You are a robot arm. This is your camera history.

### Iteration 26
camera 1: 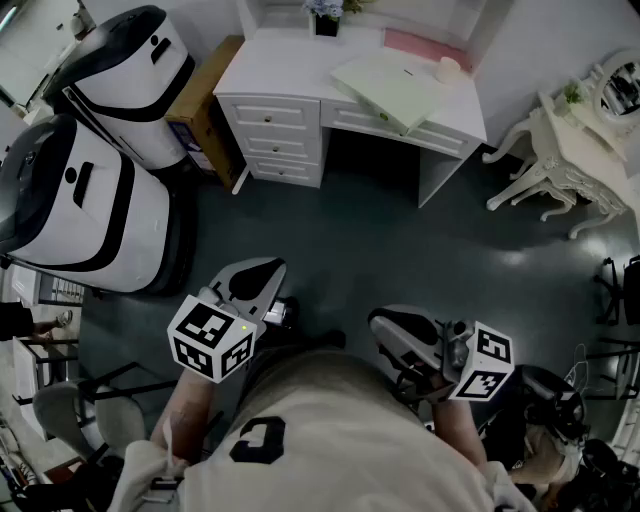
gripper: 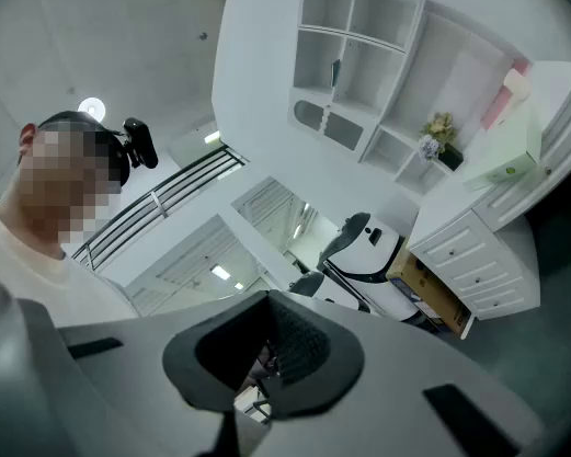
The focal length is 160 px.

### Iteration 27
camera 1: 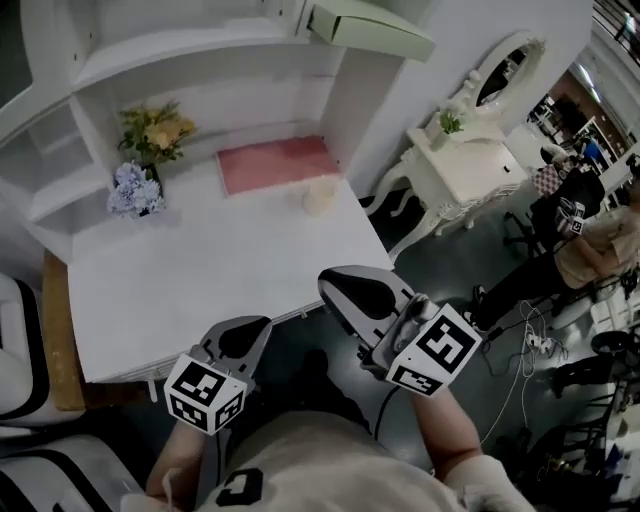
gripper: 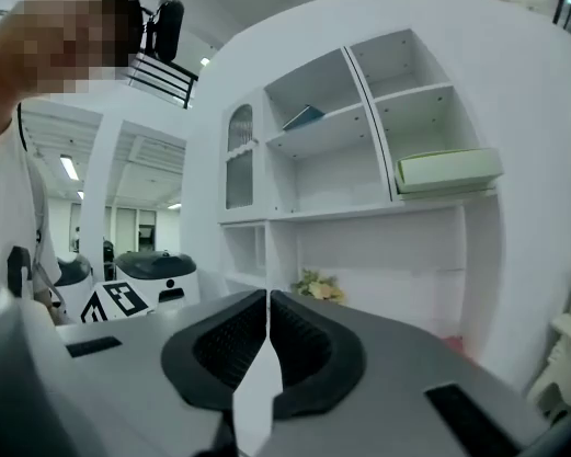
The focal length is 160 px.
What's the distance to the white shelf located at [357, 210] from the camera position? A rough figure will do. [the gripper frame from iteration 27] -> About 0.5 m.
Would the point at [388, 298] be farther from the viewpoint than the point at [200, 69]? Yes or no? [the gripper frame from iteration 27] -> No.
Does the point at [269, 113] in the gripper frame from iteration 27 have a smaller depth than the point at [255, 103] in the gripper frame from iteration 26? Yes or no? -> Yes.
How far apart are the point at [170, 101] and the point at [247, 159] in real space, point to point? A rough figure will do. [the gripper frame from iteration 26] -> About 2.1 m.
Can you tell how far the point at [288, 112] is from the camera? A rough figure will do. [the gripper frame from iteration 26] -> About 1.1 m.
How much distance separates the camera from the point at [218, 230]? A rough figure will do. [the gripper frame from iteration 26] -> About 2.8 m.
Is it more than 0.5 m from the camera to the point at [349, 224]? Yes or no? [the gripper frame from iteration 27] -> Yes.
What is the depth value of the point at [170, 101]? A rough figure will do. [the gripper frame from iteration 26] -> About 2.3 m.
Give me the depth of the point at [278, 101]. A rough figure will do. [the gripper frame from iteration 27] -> About 0.7 m.
